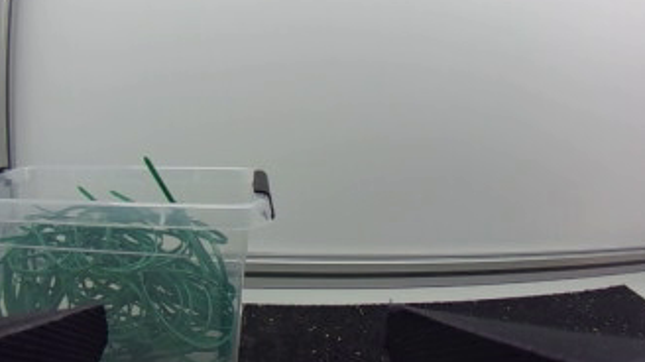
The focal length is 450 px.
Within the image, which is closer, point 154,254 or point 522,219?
point 154,254

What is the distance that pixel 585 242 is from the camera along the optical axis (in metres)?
0.726

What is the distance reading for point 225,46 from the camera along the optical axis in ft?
1.907

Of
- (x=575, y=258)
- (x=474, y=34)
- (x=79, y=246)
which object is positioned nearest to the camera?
(x=79, y=246)

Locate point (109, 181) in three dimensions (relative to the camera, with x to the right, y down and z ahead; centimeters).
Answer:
(-23.0, 0.0, 44.5)

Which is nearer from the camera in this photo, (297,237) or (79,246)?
(79,246)

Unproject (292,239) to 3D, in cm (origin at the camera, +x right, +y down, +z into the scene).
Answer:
(-4.3, 8.4, 64.3)

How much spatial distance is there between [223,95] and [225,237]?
0.342 m

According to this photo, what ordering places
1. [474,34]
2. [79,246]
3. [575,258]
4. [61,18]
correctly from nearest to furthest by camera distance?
[79,246] → [61,18] → [474,34] → [575,258]

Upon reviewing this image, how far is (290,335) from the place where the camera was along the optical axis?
444 millimetres

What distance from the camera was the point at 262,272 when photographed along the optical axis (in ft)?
1.966

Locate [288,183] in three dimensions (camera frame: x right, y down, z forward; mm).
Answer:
(-48, 4, 628)

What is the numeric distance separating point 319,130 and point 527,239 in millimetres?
403

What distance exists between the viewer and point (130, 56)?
56.3 cm

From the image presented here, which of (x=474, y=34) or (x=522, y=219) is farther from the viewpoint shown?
(x=522, y=219)

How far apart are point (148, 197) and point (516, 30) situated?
23.32 inches

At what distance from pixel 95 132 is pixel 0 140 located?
14.4cm

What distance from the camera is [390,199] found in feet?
2.146

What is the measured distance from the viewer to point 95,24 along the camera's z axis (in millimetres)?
546

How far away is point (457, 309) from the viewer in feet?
1.698

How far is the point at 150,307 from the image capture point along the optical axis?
305 millimetres

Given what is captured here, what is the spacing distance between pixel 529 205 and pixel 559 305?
0.662 ft

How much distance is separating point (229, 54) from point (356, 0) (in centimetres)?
19.6
